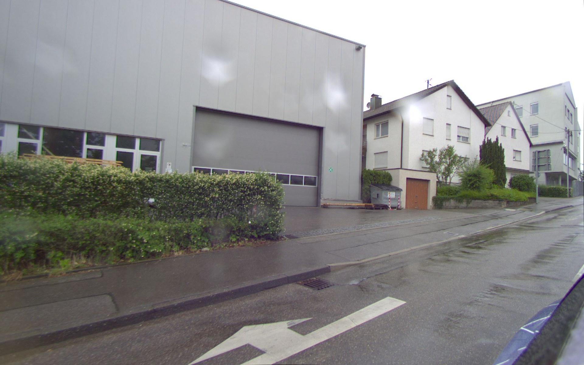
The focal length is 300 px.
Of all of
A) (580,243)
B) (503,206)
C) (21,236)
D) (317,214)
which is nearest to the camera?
(21,236)

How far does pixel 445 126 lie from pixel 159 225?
27.1 metres

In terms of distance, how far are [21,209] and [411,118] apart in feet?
82.6

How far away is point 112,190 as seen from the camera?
6.08 metres

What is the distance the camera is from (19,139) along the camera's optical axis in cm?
1557

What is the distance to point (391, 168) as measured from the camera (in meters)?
21.7

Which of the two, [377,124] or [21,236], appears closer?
[21,236]

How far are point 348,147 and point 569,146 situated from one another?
4409cm

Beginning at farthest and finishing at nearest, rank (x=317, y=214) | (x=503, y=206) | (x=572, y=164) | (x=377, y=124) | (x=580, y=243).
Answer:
(x=572, y=164) → (x=377, y=124) → (x=503, y=206) → (x=317, y=214) → (x=580, y=243)

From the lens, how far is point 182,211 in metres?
6.76

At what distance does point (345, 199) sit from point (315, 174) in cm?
263

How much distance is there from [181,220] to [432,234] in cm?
739

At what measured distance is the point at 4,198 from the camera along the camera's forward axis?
550 cm

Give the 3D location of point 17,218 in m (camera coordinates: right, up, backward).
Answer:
(-4.55, -0.64, -5.08)

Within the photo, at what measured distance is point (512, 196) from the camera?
20256 millimetres

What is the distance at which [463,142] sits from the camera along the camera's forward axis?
92.0 feet

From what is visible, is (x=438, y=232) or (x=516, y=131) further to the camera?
(x=516, y=131)

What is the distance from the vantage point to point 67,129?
539 inches

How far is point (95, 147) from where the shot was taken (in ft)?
46.3

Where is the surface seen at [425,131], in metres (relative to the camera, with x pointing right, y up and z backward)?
(11.64, 3.85, -25.62)

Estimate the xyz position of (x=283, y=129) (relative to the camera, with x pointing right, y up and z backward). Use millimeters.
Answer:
(-261, 2957, -18666)

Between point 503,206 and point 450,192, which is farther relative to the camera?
point 450,192

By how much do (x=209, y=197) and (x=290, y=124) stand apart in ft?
42.0
